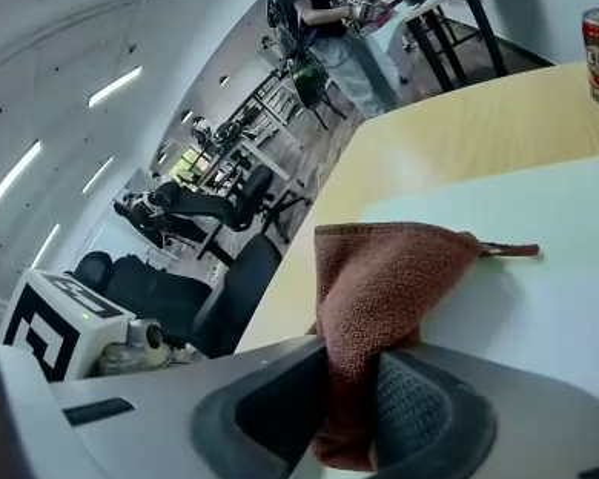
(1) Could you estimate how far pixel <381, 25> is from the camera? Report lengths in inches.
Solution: From where the picture was taken, pixel <381, 25> is about 36.3 in away.
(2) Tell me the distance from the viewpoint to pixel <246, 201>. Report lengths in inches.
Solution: Seen from the camera, pixel <246, 201> lies at a depth of 72.2 in.
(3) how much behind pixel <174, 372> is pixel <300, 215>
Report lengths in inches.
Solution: In this image, pixel <300, 215> is behind pixel <174, 372> by roughly 78.5 in.
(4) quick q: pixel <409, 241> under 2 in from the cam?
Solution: No
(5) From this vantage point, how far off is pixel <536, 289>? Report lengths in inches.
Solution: Pixel <536, 289> has a depth from the camera of 2.8 in.
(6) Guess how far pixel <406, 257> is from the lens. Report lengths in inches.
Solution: Pixel <406, 257> sits 3.4 in from the camera.
